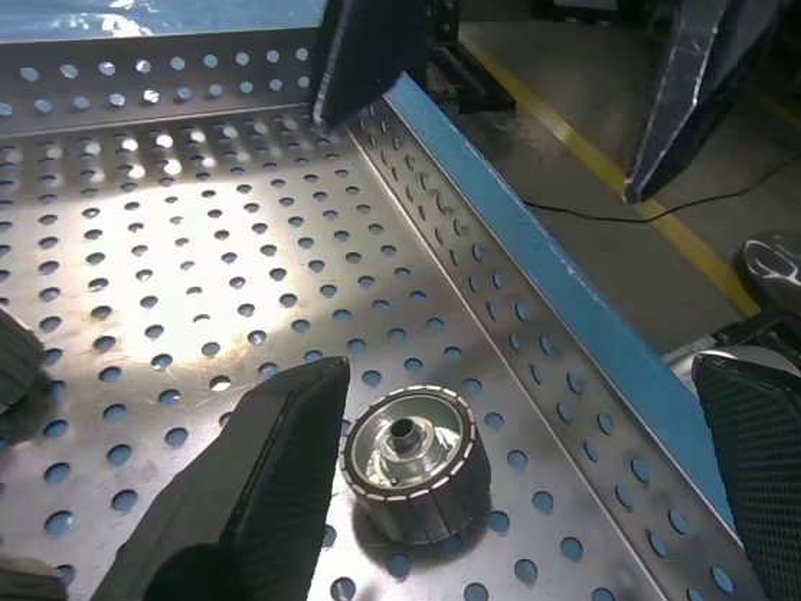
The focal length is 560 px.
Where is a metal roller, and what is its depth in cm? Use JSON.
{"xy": [414, 464], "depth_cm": 14.2}
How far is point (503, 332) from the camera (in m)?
0.197
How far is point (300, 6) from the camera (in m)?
0.353
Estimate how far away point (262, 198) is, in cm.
24.5
